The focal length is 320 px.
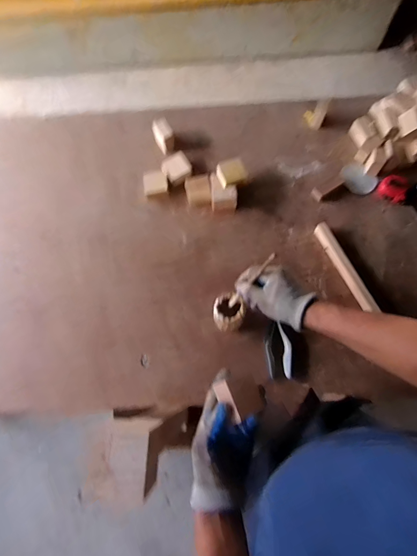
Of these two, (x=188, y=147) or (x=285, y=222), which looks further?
(x=188, y=147)

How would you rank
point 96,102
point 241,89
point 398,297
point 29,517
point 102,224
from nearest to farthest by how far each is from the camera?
1. point 398,297
2. point 102,224
3. point 29,517
4. point 96,102
5. point 241,89

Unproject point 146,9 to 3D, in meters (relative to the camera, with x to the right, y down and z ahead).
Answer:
(-0.320, -1.375, 1.636)

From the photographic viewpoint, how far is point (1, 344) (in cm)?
75.3

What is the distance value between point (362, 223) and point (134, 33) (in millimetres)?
1692

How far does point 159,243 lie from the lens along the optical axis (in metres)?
0.805

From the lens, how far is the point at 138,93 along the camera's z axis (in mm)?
1748

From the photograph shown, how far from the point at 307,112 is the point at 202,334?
66.6 cm

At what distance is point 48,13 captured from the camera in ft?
5.300

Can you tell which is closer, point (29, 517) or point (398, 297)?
point (398, 297)

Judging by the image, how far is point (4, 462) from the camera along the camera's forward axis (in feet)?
4.527

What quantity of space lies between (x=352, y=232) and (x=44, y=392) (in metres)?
0.820

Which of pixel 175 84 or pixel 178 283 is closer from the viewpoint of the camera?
pixel 178 283

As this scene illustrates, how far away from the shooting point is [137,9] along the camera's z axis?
163.2 centimetres

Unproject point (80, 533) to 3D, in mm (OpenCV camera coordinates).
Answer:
(-505, 1007, 1255)

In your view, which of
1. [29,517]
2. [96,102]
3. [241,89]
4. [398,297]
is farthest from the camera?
[241,89]

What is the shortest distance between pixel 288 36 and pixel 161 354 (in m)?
1.858

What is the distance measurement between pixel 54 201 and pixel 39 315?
0.992 feet

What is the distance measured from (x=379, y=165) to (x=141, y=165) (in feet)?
2.032

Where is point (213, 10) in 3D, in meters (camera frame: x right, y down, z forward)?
(0.026, -1.359, 1.623)

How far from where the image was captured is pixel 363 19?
5.260ft

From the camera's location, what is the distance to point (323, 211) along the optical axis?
0.806 metres

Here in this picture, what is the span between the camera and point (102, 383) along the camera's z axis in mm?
717
